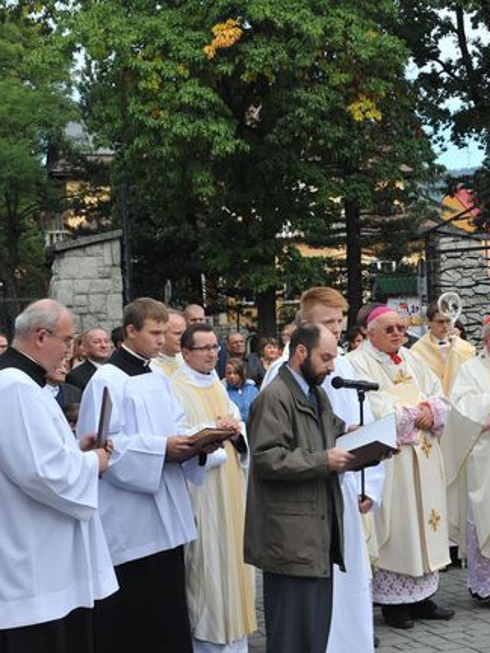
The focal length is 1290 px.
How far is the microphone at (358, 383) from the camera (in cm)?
595.3
